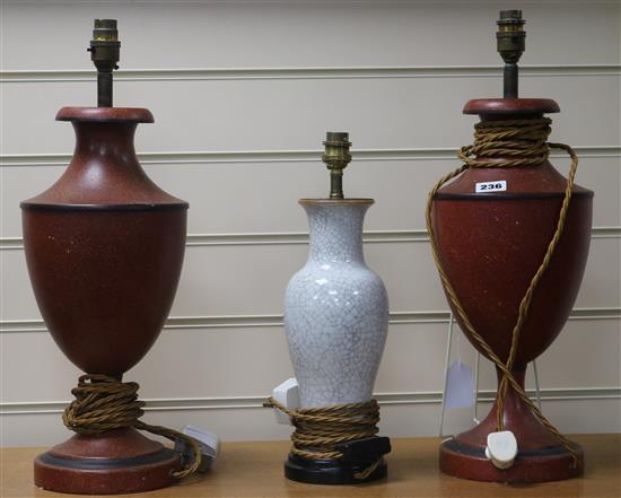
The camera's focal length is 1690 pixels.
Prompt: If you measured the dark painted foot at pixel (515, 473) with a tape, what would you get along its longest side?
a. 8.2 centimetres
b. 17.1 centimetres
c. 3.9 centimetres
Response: b.

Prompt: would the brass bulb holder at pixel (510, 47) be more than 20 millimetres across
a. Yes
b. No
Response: a.

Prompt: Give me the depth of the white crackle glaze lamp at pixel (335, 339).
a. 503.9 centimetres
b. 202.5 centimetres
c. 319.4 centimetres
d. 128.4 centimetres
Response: b.

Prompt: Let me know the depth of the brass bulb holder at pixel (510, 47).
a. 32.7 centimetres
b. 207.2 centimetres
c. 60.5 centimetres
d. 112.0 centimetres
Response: b.

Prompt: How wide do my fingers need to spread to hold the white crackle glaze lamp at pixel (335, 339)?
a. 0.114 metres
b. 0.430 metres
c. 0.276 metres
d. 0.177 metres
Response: a.

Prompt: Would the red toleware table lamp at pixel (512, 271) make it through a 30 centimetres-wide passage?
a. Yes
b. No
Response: a.

